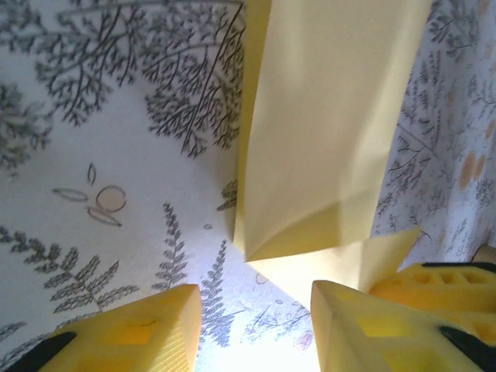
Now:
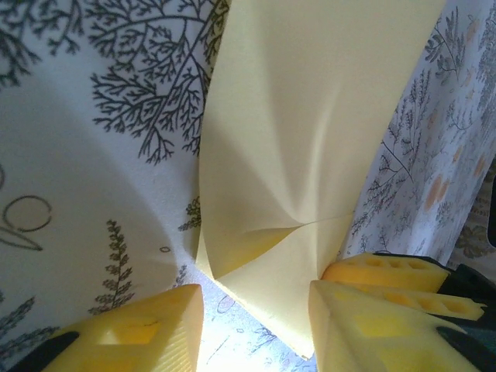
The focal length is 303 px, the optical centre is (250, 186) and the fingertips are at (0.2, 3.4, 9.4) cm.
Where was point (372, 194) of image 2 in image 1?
[394, 175]
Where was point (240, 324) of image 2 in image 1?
[279, 296]
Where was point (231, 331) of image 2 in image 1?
[271, 301]
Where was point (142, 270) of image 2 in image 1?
[192, 244]
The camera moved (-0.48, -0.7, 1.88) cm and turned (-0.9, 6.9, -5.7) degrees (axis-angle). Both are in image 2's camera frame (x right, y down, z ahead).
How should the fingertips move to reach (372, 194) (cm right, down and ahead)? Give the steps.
Match in image 1: (394, 175)
Lens distortion: small
Without the rotation = (394, 175) rotated by (0.9, -6.9, 5.7) degrees = (352, 183)
Disparity in x = 352 - 372 = -20 px
Pixels from centre = 352 - 250 = 102 px
Depth = (focal length * move right - pixels from centre * move ahead) / disparity = (303 * (-0.48) - 102 * 1.88) / (-20) = (-145.44 - 191.76) / (-20) = -337.2 / (-20) = 16.9 cm
Right of the camera = (x - centre x) * depth / focal length = (372 - 250) * 16.9 / 303 = 6.8 cm
Down from the camera = (y - centre y) * depth / focal length = (194 - 186) * 16.9 / 303 = 0.4 cm
From the fingertips = (right, down, depth) - fingertips = (6.8, 0.4, 16.9) - (0.2, 3.4, 9.4) = (6.6, -3.0, 7.5) cm
Between the fingers? no
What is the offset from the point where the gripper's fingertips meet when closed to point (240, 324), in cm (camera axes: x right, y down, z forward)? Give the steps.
Match in image 1: (279, 296)
Lens distortion: small
Without the rotation = (279, 296) rotated by (0.9, -6.9, 5.7) degrees = (232, 291)
Disparity in y = 291 - 324 = -33 px
Pixels from centre = 291 - 186 = 105 px
Depth = (focal length * move down - pixels from centre * move ahead) / disparity = (303 * (-0.7) - 105 * 1.88) / (-33) = (-212.1 - 197.4) / (-33) = -409.5 / (-33) = 12.4 cm
Right of the camera = (x - centre x) * depth / focal length = (240 - 250) * 12.4 / 303 = -0.4 cm
Down from the camera = (y - centre y) * depth / focal length = (324 - 186) * 12.4 / 303 = 5.6 cm
From the fingertips = (right, down, depth) - fingertips = (-0.4, 5.6, 12.4) - (0.2, 3.4, 9.4) = (-0.6, 2.2, 3.0) cm
Between the fingers? no
